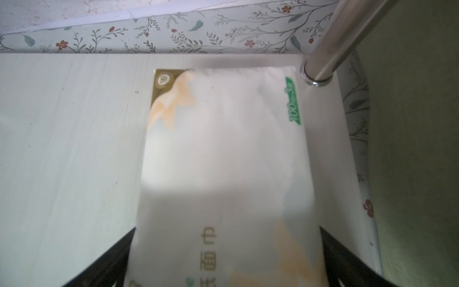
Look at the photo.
Q: How far up or down in the gripper frame must the TCP shift to be aligned with the white tissue pack at <241, 112>? Round it. Write numbers in words.
A: up: six centimetres
Q: Looking down the gripper's axis, how far ahead of the tips is the white tissue pack at <241, 112>? Round it. Write numbers in words.
A: two centimetres
